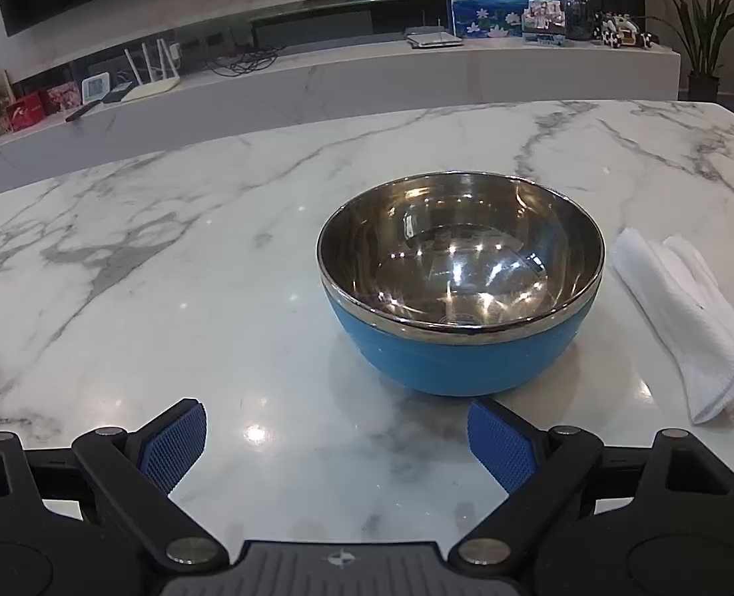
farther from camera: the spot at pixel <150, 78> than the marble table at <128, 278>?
yes
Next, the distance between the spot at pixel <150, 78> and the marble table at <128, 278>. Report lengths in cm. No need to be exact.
149 cm
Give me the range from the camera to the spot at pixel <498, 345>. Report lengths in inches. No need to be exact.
7 in
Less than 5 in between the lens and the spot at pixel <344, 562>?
yes
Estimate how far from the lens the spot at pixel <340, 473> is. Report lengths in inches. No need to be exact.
8 in
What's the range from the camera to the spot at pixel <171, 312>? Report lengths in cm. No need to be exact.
31 cm
